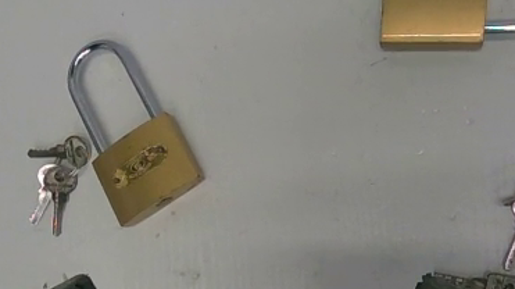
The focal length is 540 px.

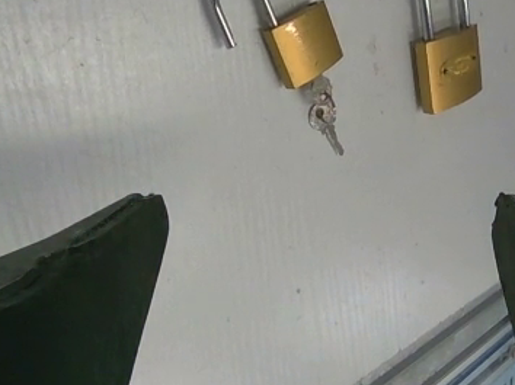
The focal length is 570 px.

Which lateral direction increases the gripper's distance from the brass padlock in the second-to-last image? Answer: right
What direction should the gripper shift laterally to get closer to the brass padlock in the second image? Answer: right
